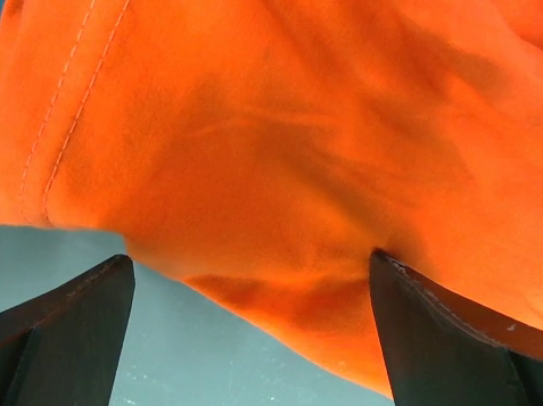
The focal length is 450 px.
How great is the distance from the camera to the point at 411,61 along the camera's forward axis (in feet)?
0.368

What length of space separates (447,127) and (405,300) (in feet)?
0.157

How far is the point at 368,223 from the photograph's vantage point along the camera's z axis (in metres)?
0.138

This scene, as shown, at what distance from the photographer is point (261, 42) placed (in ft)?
0.347

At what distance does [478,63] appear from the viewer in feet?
0.356

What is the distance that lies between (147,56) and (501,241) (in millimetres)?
115

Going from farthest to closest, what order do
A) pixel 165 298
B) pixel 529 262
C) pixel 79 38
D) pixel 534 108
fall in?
1. pixel 165 298
2. pixel 529 262
3. pixel 534 108
4. pixel 79 38

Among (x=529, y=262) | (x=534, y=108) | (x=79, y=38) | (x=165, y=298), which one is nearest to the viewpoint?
(x=79, y=38)

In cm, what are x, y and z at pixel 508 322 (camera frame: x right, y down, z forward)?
(4.7, 2.4, 9.0)

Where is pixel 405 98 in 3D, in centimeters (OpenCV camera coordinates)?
(3.5, -2.7, 11.8)

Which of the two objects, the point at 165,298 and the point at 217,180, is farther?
the point at 165,298

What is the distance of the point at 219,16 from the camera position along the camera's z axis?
10.0 cm

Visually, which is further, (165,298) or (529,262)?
(165,298)

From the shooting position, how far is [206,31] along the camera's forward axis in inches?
3.97

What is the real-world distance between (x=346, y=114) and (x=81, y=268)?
10.9 centimetres

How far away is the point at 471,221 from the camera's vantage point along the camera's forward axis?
13.6 cm

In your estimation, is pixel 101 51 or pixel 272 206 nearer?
pixel 101 51

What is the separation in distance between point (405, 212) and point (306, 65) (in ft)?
0.178

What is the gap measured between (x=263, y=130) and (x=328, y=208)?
0.105ft

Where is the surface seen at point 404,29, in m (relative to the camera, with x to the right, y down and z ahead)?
(0.031, -0.041, 0.107)

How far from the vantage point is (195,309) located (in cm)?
16.3

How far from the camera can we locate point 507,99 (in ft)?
0.378
